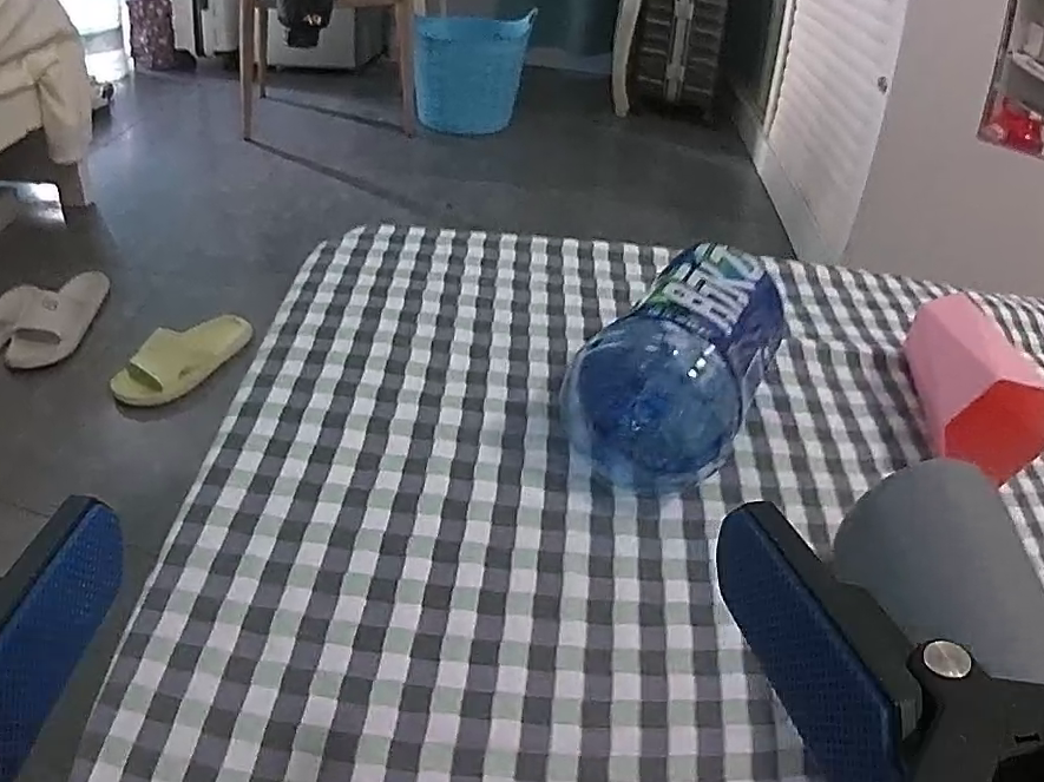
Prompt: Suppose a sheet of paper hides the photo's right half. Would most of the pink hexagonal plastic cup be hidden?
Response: yes

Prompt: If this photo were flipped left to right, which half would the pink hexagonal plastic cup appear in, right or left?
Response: left

